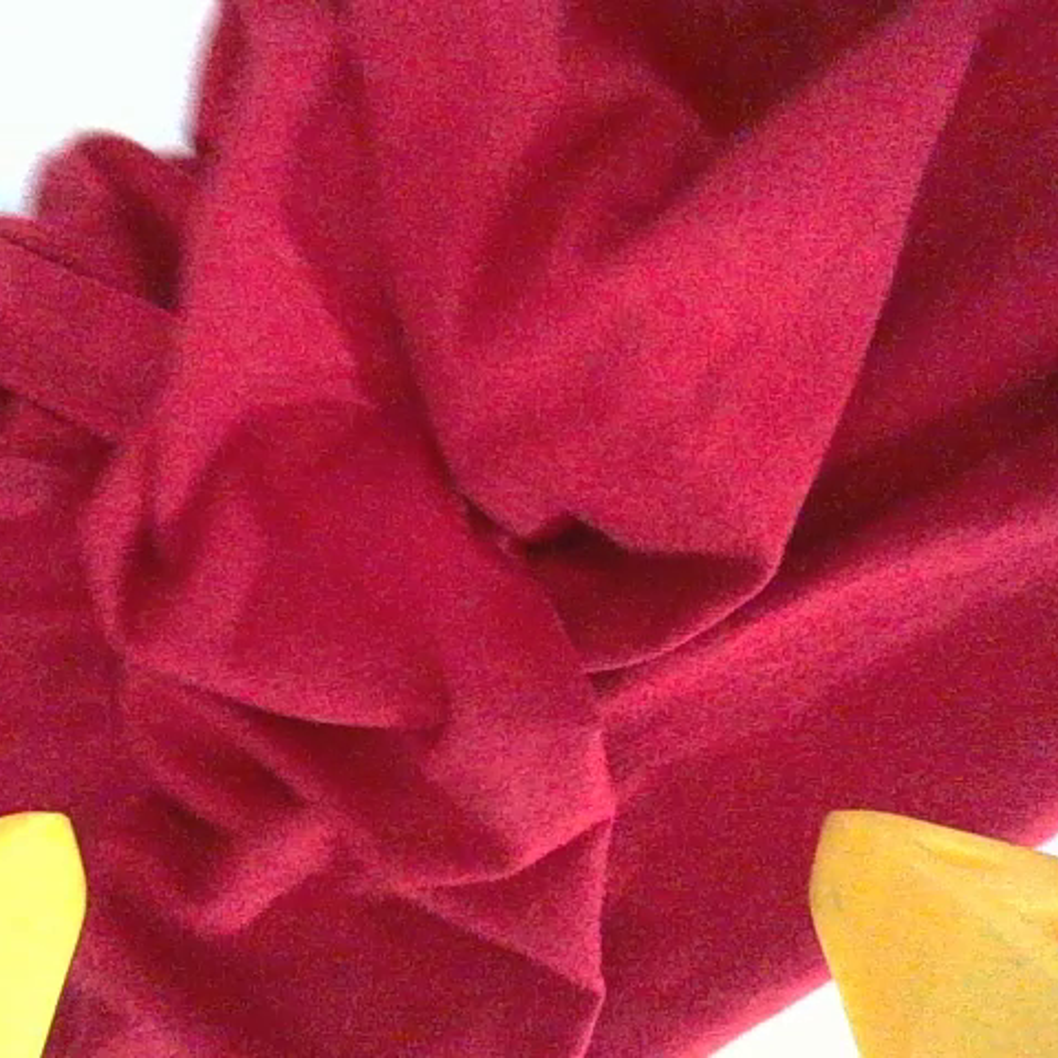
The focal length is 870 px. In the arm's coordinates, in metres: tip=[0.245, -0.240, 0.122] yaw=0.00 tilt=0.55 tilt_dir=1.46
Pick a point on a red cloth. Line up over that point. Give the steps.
Red cloth: pixel (567, 463)
Going straight down, the gripper lands at: (421, 760)
Gap right in the image ≈ 0.023 m
Gap up in the image ≈ 0.050 m
Image right, in the arm's axes = (cos(yaw), sin(yaw)) = (cos(0.00), sin(0.00)) = (1.000, 0.000)
Image up, in the arm's axes = (-sin(yaw), cos(yaw)) = (0.000, 1.000)
Move = gap right × image right + gap up × image up = 0.023 × (1.000, 0.000) + 0.050 × (0.000, 1.000) = (0.023, 0.050) m
Target = tip + move = (0.245, -0.240) + (0.023, 0.050) = (0.268, -0.190) m
Distance to move = √(0.023² + 0.050²) = 0.055 m
Already lined up (within 0.02 m)? 0.055 ≥ 0.02, so no
